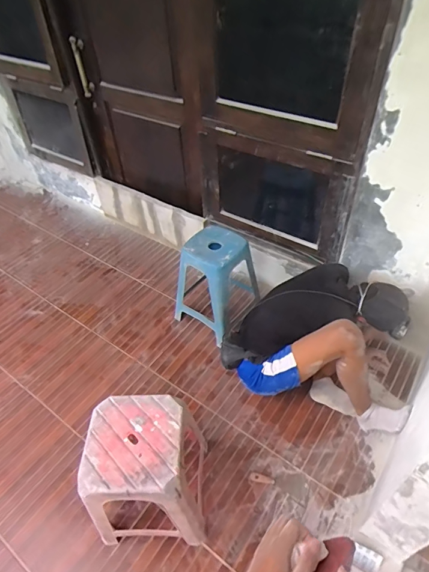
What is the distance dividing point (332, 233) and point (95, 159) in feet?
5.31

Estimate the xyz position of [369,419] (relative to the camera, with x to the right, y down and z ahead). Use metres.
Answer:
(0.604, 0.522, 1.468)

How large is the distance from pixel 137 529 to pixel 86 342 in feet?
2.90

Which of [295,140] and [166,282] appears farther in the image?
[166,282]

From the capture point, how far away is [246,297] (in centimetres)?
206.3

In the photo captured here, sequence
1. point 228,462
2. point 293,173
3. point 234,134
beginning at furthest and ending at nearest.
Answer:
1. point 293,173
2. point 234,134
3. point 228,462

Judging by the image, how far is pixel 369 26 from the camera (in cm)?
112.0

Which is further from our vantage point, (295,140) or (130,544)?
(295,140)

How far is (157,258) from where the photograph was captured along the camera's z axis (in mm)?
2233

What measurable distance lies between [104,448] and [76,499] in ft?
1.73

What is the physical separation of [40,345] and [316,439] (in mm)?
1349

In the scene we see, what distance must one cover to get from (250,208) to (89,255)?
39.31 inches

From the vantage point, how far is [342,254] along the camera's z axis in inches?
65.23

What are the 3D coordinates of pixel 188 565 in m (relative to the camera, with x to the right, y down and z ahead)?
(-0.085, 0.930, 1.251)

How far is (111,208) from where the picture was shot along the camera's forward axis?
2479mm

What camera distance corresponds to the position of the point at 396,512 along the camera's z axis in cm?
103.4

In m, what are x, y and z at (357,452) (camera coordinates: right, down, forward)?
(0.551, 0.641, 1.452)

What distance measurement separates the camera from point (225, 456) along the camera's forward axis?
1.48m

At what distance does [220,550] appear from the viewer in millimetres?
1284

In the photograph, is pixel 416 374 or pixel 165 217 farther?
pixel 165 217

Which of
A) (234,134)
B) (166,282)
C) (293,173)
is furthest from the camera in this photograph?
(166,282)

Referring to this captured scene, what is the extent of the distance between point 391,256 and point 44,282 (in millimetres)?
1793

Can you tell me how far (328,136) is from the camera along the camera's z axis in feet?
4.52
